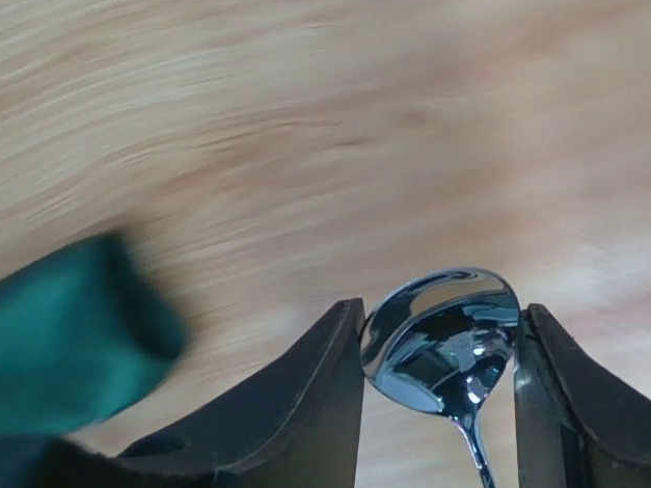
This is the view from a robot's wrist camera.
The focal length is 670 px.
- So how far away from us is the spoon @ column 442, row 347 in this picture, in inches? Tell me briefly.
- The spoon @ column 442, row 347 has a depth from the camera of 5 inches.
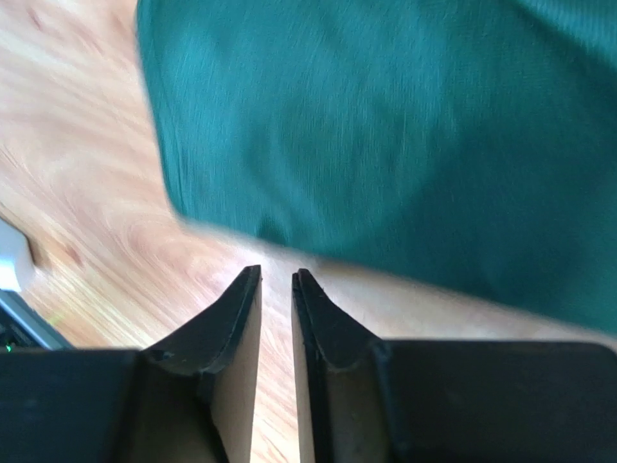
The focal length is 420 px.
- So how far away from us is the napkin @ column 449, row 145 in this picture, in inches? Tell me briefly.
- The napkin @ column 449, row 145 has a depth from the camera of 4 inches.
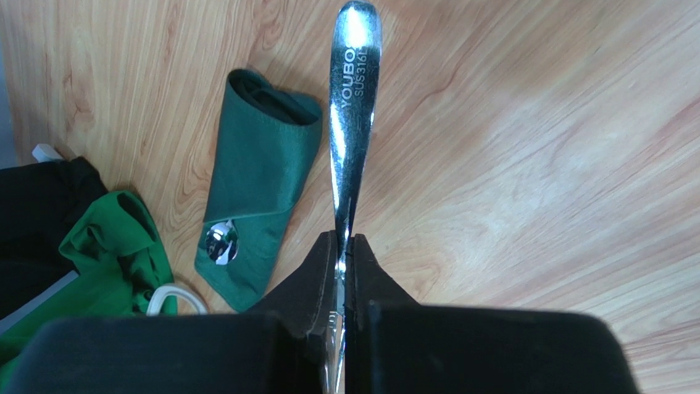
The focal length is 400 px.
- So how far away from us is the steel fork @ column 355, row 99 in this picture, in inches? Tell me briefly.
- The steel fork @ column 355, row 99 has a depth from the camera of 4 inches.
